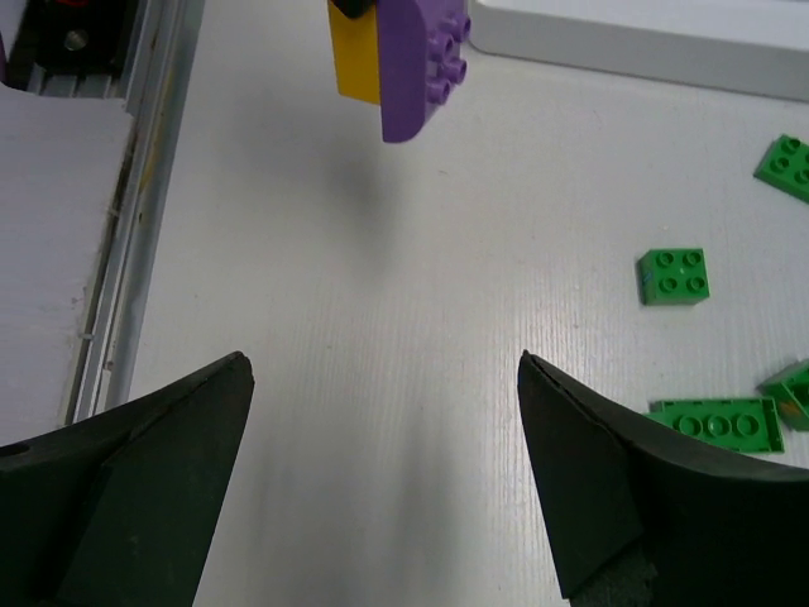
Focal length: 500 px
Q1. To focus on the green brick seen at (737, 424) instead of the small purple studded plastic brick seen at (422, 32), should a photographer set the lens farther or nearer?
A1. farther

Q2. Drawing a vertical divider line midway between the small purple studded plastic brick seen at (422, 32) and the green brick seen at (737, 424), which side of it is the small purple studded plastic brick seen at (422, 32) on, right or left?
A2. left

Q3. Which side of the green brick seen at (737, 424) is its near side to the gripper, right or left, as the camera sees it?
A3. left

